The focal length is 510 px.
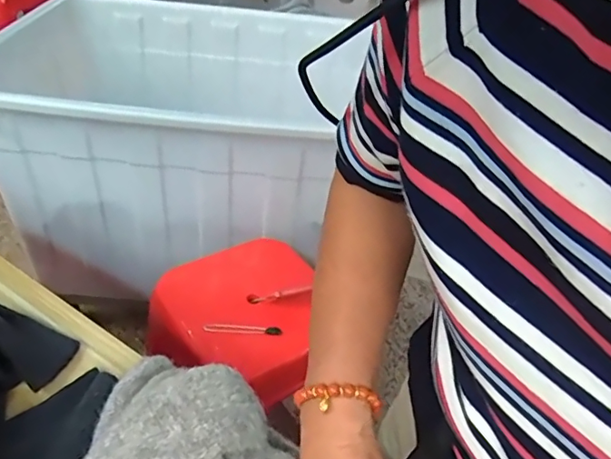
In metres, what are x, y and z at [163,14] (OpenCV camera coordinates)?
(-0.408, -0.619, 1.432)

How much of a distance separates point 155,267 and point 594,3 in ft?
3.84

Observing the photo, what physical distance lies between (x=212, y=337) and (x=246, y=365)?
78mm

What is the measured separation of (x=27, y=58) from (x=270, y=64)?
2.226 ft

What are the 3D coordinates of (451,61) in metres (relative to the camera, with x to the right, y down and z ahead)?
(0.066, -0.076, 0.233)

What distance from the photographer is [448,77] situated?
0.768 ft

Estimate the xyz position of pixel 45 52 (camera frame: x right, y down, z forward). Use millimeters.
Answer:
(-631, -430, 1199)

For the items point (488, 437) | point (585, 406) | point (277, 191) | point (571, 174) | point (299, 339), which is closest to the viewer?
point (571, 174)

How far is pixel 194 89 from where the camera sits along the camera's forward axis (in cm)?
149.4

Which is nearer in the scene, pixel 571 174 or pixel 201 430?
pixel 571 174

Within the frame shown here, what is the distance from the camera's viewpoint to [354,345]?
349 millimetres

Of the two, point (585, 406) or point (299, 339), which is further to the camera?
point (299, 339)

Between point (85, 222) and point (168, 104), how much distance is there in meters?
0.47

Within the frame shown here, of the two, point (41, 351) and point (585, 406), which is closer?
point (585, 406)

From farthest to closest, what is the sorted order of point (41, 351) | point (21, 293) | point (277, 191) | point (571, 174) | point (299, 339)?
point (277, 191) > point (299, 339) > point (21, 293) > point (41, 351) > point (571, 174)

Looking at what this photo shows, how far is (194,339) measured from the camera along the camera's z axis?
33.91 inches

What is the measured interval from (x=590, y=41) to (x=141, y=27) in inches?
57.52

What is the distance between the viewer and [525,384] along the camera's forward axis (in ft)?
0.79

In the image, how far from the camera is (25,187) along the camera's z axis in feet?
3.50

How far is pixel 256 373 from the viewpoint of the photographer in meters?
0.84

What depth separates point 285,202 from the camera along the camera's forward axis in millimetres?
1092

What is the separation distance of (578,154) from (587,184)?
0.01 meters

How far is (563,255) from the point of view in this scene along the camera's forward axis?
0.20 m
